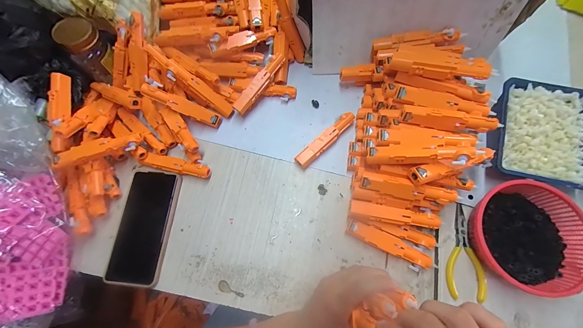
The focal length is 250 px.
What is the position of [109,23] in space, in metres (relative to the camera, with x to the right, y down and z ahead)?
(-0.301, -0.232, 0.409)

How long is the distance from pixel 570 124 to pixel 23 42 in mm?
769

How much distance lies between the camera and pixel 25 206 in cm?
32.2

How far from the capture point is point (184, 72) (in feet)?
1.284

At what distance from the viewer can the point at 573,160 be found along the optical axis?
0.332 meters

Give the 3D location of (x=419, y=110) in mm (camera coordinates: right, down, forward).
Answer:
(168, -70, 324)

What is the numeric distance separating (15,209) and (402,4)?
0.598 meters

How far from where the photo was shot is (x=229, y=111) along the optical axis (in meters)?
0.433

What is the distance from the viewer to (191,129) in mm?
426

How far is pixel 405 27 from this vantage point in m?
0.379

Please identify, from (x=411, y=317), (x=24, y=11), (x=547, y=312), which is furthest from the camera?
(x=24, y=11)

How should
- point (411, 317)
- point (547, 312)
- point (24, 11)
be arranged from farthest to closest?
point (24, 11)
point (547, 312)
point (411, 317)

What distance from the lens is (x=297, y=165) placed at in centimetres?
40.6

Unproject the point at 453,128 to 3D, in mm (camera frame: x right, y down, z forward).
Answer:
(213, -47, 326)

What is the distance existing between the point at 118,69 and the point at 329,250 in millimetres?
456

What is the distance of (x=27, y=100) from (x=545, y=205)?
2.454 ft

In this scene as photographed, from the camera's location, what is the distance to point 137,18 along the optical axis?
400 millimetres

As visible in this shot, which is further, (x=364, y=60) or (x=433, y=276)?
(x=364, y=60)

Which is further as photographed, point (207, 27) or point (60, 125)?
point (207, 27)

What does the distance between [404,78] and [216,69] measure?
0.301m

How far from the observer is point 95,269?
36.1cm

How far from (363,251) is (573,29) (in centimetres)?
55.5
